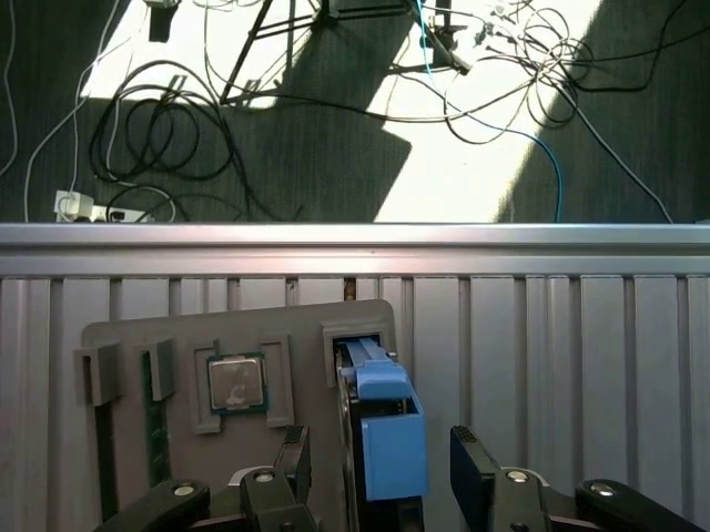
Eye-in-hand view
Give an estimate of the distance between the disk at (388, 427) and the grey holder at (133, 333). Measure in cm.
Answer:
21.4cm
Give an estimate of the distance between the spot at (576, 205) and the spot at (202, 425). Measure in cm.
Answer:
117.5cm
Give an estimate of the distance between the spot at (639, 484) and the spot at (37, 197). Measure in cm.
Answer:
135.8cm
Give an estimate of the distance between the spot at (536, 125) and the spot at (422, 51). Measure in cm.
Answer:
36.9cm
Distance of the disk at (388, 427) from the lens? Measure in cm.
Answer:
14.2cm
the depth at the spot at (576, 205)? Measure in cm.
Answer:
118.3cm
